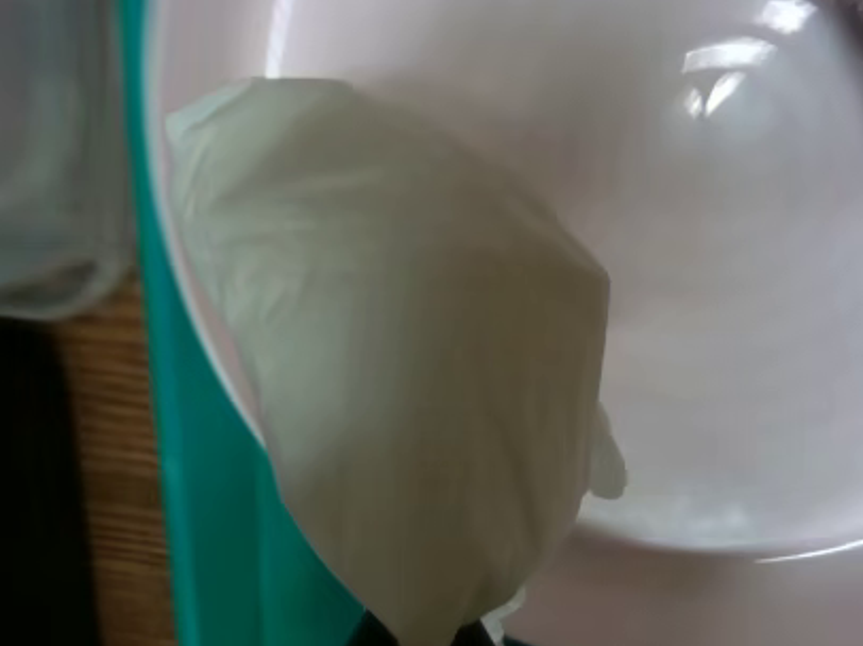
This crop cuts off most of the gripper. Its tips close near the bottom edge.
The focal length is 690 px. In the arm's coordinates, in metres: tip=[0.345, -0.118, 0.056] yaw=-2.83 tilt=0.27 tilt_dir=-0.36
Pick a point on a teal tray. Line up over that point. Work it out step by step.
Teal tray: at (266, 613)
Where the gripper would land: (457, 509)
Offset right in the image ≈ -0.050 m
Offset up in the image ≈ -0.046 m
Image right, in the arm's axes = (cos(yaw), sin(yaw)) = (cos(-2.83), sin(-2.83)) = (-0.952, -0.307)
Image up, in the arm's axes = (-sin(yaw), cos(yaw)) = (0.307, -0.952)
Move = offset right · image right + offset up · image up = -0.050 · (-0.952, -0.307) + (-0.046) · (0.307, -0.952) = (0.033, 0.059) m
Target = tip + move = (0.345, -0.118) + (0.033, 0.059) = (0.378, -0.059) m
Distance to move = √(0.033² + 0.059²) = 0.068 m
Lined up to begin with (within 0.02 m)? 0.068 ≥ 0.02, so no
